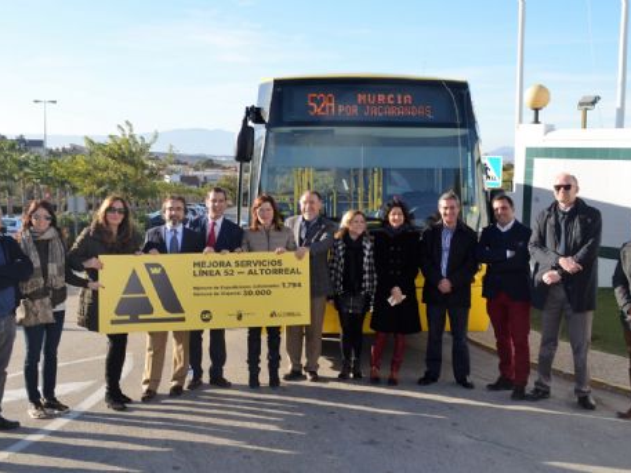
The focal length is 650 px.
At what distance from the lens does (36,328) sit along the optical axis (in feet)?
18.1

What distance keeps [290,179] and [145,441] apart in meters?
3.41

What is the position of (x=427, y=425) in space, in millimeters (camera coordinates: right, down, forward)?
(951, 1609, 5543)

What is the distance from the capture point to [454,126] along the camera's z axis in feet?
24.8

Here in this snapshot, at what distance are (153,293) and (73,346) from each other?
11.6 ft

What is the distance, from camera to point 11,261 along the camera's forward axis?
5176 millimetres

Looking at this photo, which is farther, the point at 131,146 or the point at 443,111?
the point at 131,146

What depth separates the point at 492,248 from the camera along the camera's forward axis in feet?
20.8

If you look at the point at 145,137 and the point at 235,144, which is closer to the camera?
the point at 235,144

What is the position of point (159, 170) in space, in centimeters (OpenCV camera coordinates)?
(-896, -380, 3714)

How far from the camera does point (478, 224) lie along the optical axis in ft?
24.3

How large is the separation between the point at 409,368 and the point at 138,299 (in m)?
3.20

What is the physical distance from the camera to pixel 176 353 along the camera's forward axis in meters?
6.38

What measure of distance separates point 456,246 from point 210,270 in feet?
7.96

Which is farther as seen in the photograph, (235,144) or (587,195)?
(587,195)

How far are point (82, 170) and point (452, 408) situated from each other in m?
33.0

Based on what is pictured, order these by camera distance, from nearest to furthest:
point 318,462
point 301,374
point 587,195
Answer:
point 318,462, point 301,374, point 587,195

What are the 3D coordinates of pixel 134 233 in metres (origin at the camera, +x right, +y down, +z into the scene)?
(-1.72, -0.03, 6.14)

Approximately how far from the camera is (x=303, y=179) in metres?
7.44

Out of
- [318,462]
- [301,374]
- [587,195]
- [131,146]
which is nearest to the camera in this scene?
[318,462]

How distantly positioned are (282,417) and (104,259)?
2.15 m

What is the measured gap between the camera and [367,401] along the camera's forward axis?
613 centimetres

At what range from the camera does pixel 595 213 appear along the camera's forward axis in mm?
5889
